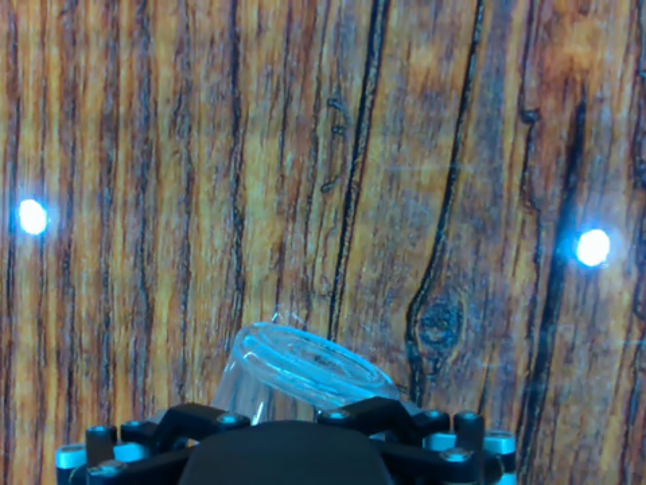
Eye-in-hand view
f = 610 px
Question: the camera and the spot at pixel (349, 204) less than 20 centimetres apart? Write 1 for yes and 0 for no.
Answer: 0

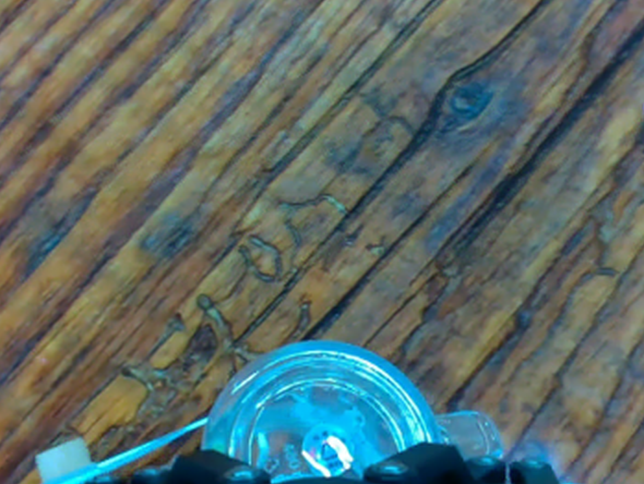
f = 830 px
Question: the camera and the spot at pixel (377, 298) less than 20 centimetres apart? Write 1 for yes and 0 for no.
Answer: 0

